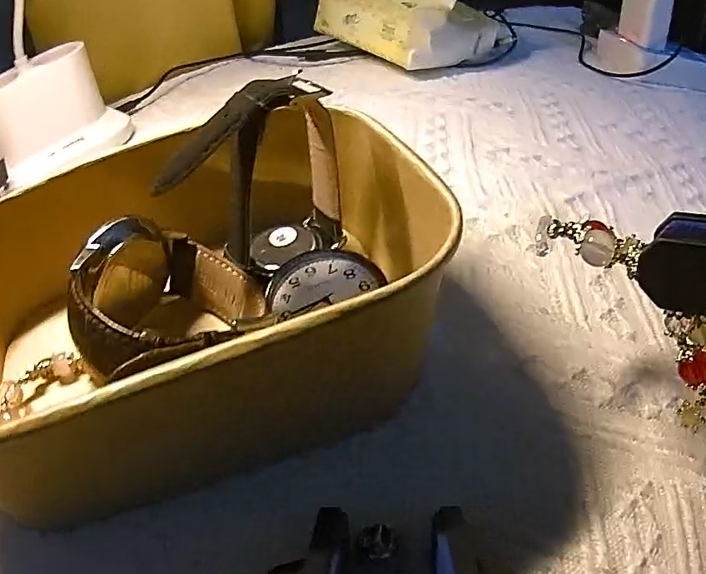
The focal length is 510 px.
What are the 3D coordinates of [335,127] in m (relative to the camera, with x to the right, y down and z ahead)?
(-0.007, -0.058, 0.179)

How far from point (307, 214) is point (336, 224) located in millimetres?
27

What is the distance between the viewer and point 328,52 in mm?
398

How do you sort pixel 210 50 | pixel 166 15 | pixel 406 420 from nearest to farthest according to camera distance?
pixel 406 420 < pixel 166 15 < pixel 210 50

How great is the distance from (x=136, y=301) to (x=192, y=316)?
2.1 cm

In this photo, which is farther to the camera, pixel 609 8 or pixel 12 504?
pixel 609 8

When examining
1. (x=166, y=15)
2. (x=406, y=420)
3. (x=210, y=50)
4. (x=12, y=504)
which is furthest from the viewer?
(x=210, y=50)

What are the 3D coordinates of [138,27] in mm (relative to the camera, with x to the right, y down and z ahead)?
(-175, -220, 358)

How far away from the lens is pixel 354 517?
0.122 m

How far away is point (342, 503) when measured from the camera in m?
0.125

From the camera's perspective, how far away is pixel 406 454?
135 mm

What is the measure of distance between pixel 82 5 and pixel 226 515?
15.53 inches

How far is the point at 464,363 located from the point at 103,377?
0.108m

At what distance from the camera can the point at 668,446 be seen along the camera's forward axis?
0.129 meters

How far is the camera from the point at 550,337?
164 mm

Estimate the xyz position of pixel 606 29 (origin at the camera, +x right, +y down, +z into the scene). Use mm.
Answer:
(238, -268, 418)

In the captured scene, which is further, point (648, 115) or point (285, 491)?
point (648, 115)

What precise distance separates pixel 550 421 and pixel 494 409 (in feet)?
0.058

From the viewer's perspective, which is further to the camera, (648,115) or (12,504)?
(648,115)

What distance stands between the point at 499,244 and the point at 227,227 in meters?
0.109

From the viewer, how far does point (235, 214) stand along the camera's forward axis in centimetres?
16.0

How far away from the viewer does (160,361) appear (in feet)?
0.375

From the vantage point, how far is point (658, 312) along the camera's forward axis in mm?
169
